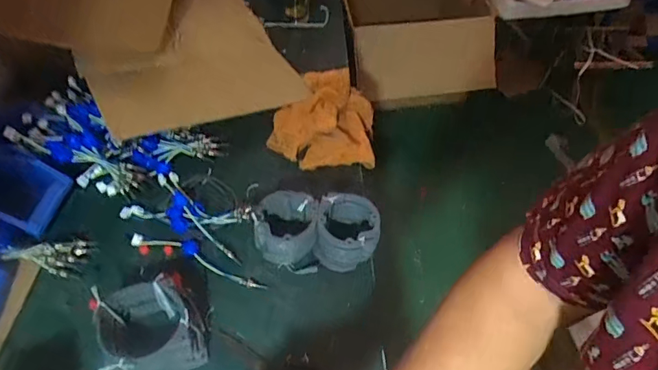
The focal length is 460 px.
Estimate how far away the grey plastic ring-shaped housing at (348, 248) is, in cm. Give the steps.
Opposite edges: (343, 192), (343, 272)
True size ≈ 13.3 cm
Size in pixels = 272 - 192 = 80 px
Depth = focal length × true size / size in pixels = 460 × 13.3 / 80 = 76.5 cm
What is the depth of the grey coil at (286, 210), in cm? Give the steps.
Opposite edges: (285, 190), (285, 265)
True size ≈ 12.5 cm
Size in pixels = 265 - 190 = 75 px
Depth = focal length × true size / size in pixels = 460 × 12.5 / 75 = 76.7 cm
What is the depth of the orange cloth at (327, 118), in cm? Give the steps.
Opposite edges: (273, 117), (373, 117)
True size ≈ 21.0 cm
Size in pixels = 373 - 273 = 100 px
Depth = focal length × true size / size in pixels = 460 × 21.0 / 100 = 96.6 cm
